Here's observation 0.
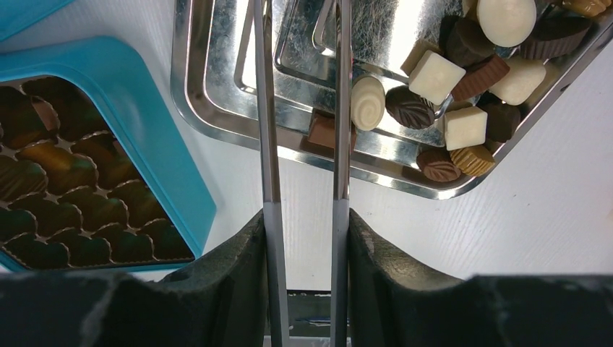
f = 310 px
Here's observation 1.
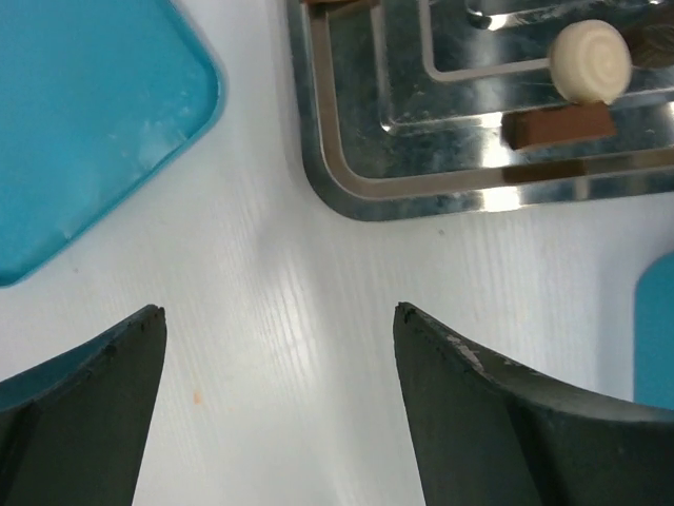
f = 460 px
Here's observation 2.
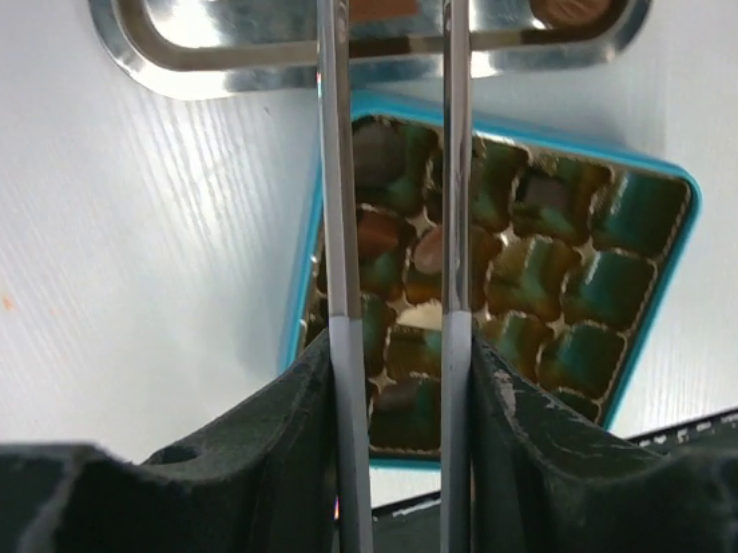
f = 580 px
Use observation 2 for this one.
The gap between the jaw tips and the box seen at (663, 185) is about 19 centimeters.
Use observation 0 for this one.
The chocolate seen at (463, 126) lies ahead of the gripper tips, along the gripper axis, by 9 centimeters.
